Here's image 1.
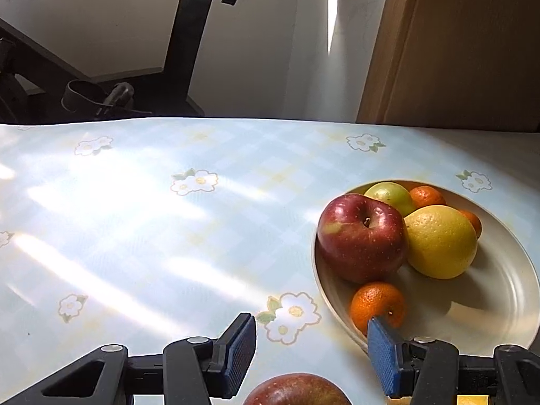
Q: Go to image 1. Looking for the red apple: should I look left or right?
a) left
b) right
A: b) right
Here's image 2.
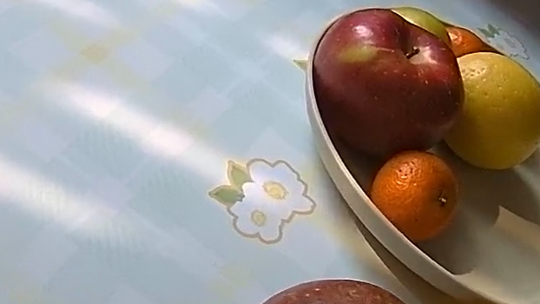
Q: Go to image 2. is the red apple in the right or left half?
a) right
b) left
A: a) right
